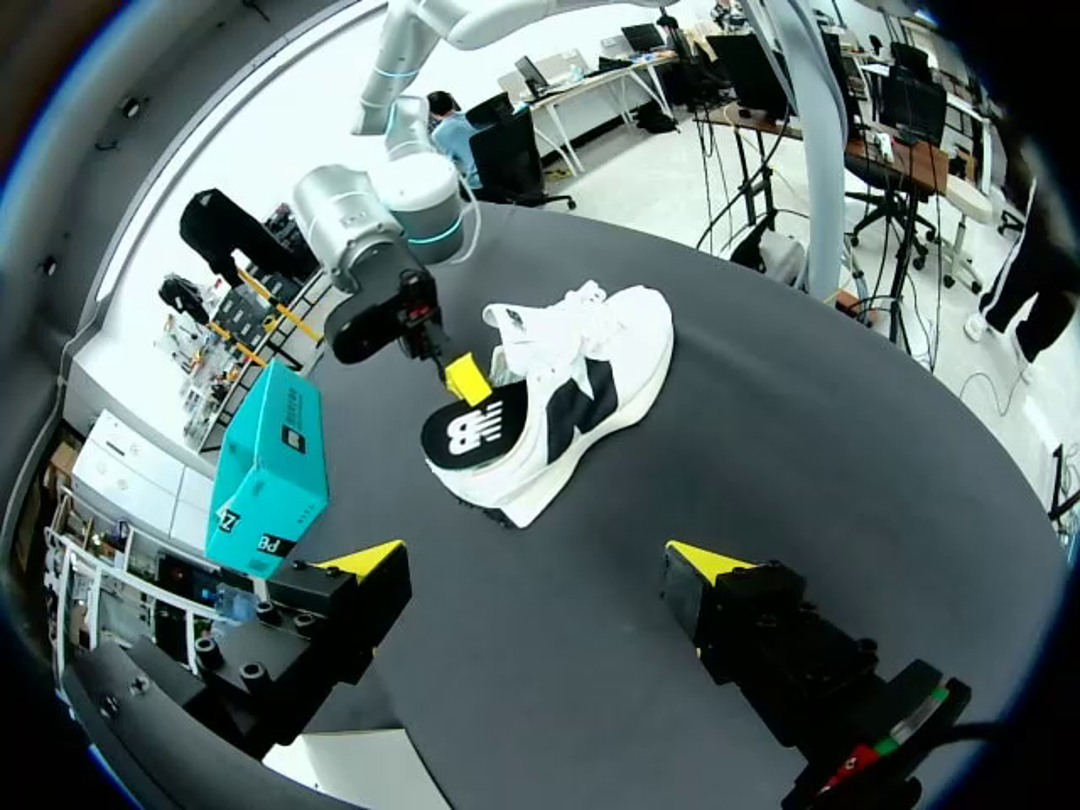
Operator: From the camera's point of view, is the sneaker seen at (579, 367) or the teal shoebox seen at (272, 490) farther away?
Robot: the teal shoebox
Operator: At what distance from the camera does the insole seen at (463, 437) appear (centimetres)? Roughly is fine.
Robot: ~29 centimetres
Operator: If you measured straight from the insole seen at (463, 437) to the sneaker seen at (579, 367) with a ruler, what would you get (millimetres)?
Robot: ~117 millimetres
